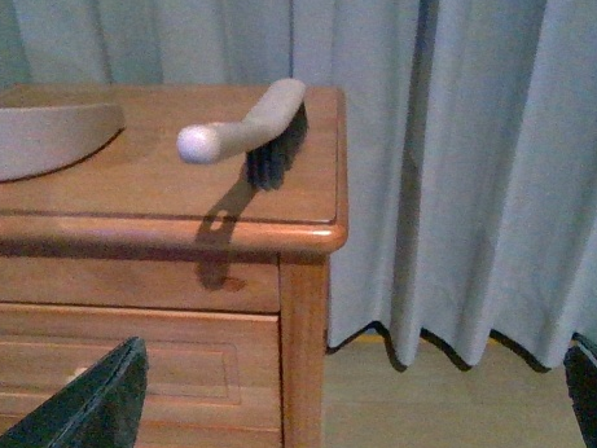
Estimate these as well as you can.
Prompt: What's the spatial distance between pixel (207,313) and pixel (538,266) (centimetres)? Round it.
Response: Approximately 66 centimetres.

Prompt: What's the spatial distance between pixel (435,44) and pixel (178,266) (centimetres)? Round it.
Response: Approximately 46 centimetres.

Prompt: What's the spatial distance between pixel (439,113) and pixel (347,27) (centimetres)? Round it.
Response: Approximately 17 centimetres.

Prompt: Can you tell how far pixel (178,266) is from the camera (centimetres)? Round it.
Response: Approximately 42 centimetres.

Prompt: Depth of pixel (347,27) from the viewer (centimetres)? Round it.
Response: Approximately 70 centimetres.

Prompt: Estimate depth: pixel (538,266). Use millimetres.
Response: Approximately 883 millimetres.

